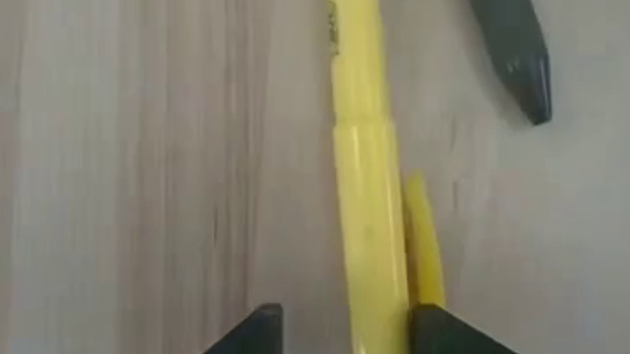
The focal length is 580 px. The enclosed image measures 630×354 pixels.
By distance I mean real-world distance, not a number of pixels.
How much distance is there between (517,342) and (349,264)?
0.04 meters

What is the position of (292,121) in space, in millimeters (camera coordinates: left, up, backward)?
(4, 10, -102)

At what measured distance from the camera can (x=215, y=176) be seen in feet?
0.33

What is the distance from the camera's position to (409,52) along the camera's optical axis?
104 millimetres

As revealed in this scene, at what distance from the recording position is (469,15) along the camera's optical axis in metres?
0.11

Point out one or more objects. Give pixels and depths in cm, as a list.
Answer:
- dark pen (505, 20): 10.5 cm

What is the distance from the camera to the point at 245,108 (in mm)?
101

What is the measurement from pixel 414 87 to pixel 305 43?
0.82 inches

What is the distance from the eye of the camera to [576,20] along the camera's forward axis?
0.11 metres

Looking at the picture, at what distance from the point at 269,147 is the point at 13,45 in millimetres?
47

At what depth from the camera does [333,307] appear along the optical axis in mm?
101

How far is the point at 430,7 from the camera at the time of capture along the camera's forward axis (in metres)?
0.10

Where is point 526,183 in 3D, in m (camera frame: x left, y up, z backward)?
(-0.038, -0.001, -0.107)

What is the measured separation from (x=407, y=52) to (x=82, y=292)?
0.07 m

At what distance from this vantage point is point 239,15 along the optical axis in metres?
0.10
